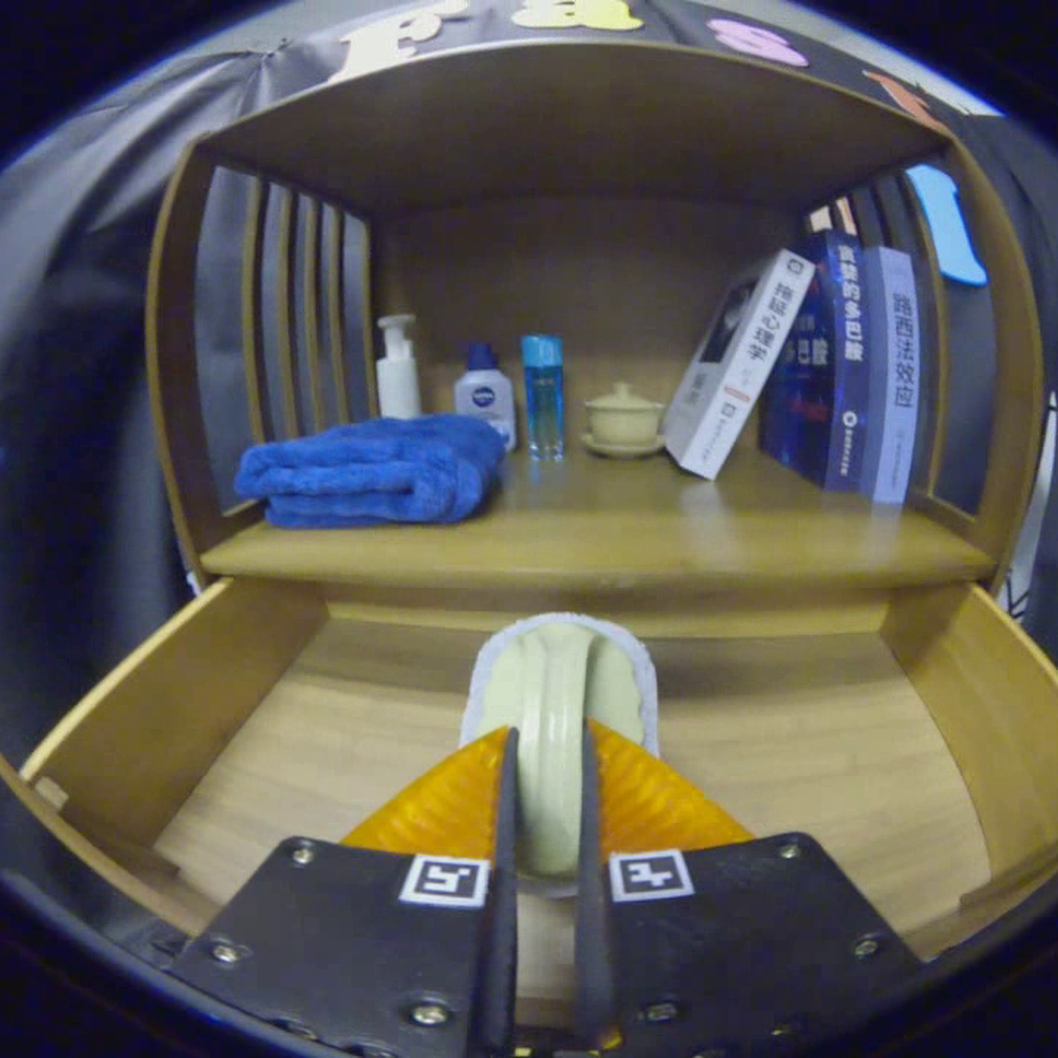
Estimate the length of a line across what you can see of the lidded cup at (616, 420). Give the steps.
Physical size ≈ 7.2 cm
Opposite edges: (586, 416), (661, 426)
Apparent size = √((661 − 586)² + (426 − 416)²) = 76 px
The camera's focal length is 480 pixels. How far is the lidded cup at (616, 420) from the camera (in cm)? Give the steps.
Depth = focal length × physical size ÷ apparent size = 480 × 7.2 ÷ 76 = 45.5 cm
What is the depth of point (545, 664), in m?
0.151
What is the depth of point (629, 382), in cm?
52.0
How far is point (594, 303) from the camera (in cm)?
48.1
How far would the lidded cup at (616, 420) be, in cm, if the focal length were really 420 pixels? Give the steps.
Depth = focal length × physical size ÷ apparent size = 420 × 7.2 ÷ 76 = 39.8 cm
